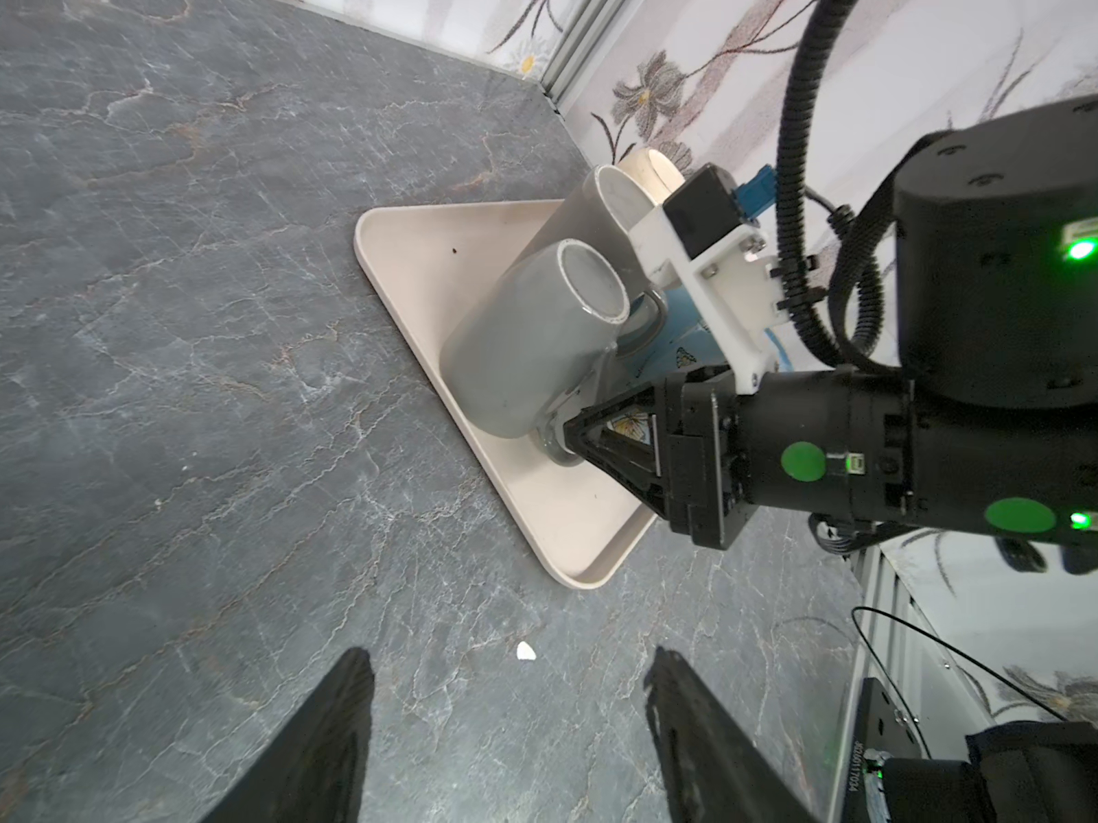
Question: The tall grey mug at [522, 350]: how wide?
Answer: Approximately 0.069 m

Question: How far is the beige tray from where the picture was taken?
Answer: Approximately 0.338 m

Question: So how long's the tall grey mug at [522, 350]?
Answer: Approximately 0.117 m

